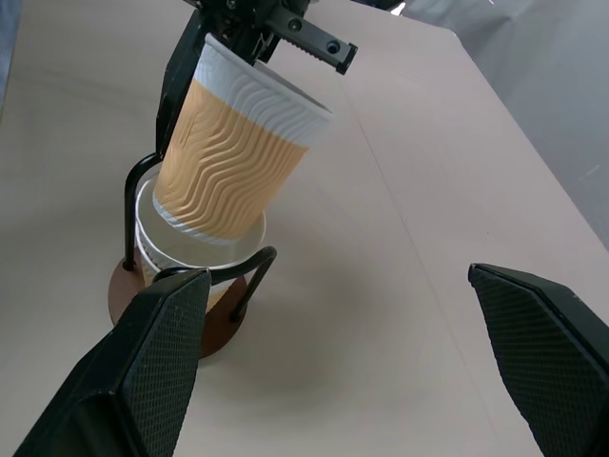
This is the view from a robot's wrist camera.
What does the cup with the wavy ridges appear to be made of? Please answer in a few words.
Paper or cardboard
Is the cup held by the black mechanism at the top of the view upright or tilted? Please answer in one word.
Tilted
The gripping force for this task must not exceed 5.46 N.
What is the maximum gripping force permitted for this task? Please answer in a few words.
5.46 N
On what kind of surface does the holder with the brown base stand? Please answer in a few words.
A plain, pale tabletop
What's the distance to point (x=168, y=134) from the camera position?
0.190m
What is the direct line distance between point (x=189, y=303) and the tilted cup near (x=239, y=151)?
0.097m
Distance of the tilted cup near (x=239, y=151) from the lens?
0.169m
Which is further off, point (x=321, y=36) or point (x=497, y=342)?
point (x=321, y=36)
